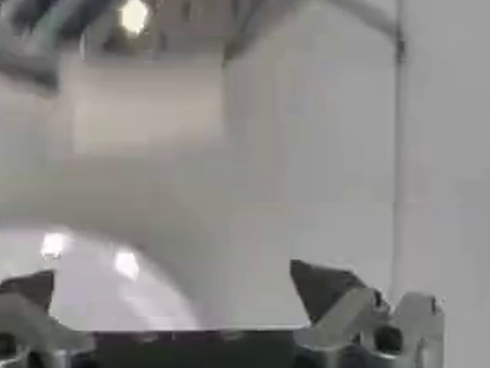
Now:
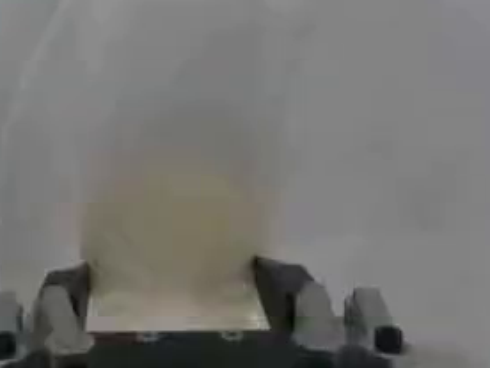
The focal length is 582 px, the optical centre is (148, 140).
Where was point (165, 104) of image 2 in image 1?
out of view
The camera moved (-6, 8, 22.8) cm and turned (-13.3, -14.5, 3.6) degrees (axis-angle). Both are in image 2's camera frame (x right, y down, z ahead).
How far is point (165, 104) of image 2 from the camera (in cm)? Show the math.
In image 1: out of view, so can't triangulate
Depth by eye: about 24.1 cm
